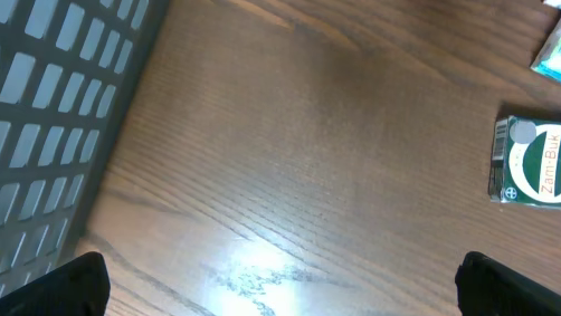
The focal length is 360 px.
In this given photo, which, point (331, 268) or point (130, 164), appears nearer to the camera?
point (331, 268)

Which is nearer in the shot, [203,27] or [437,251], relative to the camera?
[437,251]

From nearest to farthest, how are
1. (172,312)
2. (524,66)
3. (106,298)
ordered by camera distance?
(106,298) → (524,66) → (172,312)

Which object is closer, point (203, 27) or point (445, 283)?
point (445, 283)

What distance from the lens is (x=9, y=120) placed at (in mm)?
181

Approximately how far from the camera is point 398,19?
295 mm

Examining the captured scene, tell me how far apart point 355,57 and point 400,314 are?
0.211m

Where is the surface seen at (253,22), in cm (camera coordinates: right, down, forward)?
(-2.4, -11.7, 31.0)

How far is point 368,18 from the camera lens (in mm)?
298

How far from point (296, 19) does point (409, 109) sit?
121 millimetres

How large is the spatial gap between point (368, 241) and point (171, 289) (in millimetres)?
172

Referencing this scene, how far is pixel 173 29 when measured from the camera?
0.319 meters

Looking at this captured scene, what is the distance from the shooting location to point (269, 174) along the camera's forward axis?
306mm

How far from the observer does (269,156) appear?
30.6 centimetres

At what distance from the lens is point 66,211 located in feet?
0.897

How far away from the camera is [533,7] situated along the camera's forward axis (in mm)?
283

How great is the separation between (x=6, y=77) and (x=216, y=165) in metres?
0.167

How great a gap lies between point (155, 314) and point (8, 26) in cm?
25.0

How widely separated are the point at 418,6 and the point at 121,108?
26.2 centimetres

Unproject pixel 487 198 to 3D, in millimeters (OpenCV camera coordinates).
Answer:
(163, 31, 285)

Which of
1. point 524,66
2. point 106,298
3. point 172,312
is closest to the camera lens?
point 106,298

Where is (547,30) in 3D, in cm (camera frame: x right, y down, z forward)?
(21.1, -10.1, 28.2)

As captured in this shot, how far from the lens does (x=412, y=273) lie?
29.1 cm
